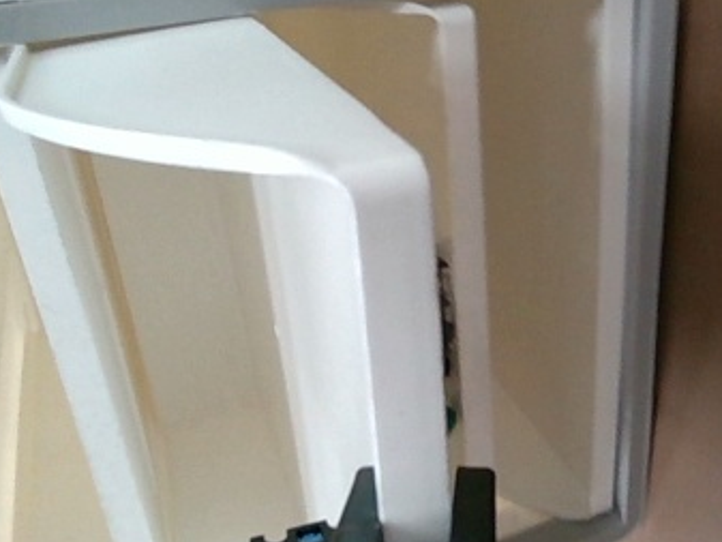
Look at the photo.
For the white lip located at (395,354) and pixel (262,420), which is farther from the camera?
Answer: Pixel (262,420).
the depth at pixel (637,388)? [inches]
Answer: Roughly 13.8 in.
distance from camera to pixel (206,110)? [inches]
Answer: Roughly 6.1 in.
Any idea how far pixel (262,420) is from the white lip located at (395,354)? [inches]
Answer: Roughly 17.0 in.
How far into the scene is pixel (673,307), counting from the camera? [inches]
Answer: Roughly 13.0 in.
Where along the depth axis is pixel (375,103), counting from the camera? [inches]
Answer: Roughly 12.1 in.
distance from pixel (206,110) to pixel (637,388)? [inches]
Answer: Roughly 10.2 in.
